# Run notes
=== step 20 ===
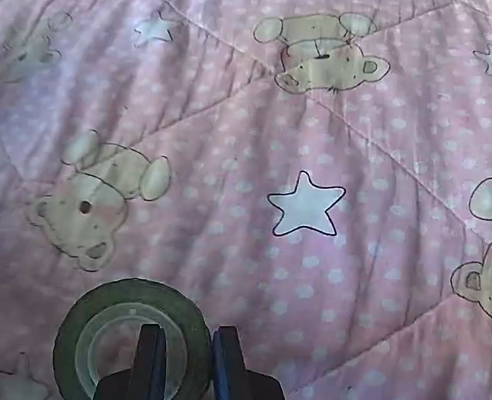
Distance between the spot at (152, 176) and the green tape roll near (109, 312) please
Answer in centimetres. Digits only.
6.9
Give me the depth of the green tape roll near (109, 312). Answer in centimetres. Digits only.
12.1
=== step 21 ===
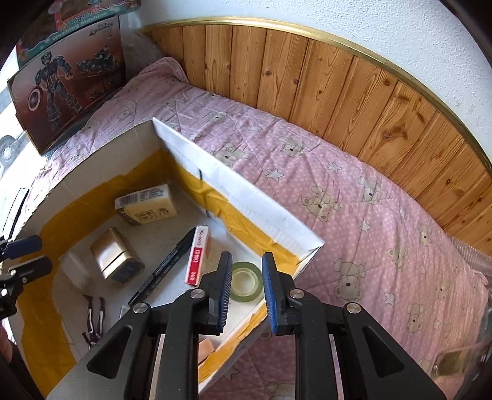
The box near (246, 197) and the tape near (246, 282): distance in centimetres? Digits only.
11.4
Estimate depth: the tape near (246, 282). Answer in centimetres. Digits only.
21.4
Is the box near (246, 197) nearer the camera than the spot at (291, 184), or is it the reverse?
box near (246, 197)
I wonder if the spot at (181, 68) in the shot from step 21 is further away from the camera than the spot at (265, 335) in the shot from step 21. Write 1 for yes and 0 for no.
1
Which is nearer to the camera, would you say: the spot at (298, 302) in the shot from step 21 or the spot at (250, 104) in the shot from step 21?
spot at (298, 302) in the shot from step 21
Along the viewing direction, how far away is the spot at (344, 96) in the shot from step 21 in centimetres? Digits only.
28.9
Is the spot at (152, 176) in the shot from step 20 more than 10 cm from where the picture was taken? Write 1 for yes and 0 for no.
1
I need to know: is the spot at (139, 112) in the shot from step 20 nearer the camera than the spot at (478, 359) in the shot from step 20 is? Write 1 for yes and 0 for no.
0
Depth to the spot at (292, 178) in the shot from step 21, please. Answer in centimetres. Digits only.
31.3
